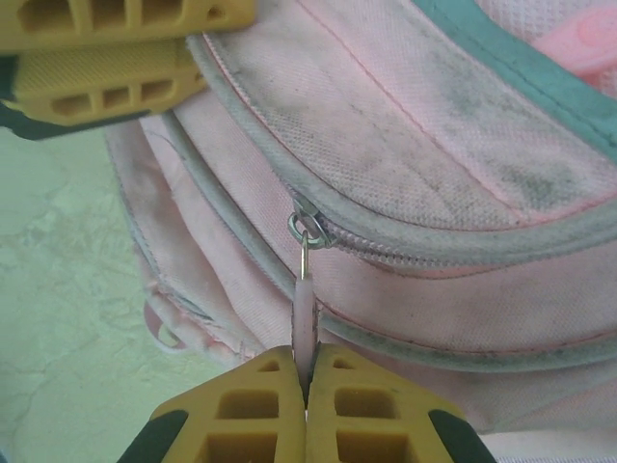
> What distance separates the surface at 289,381 from the camera? No need to be exact.
7 cm
> what is the distance from camera to the surface at 21,195 minus the distance to the surface at 116,386
No need to be exact.
8 cm
> What's the camera's distance to the surface at 200,407? No need to be exact.
6 cm
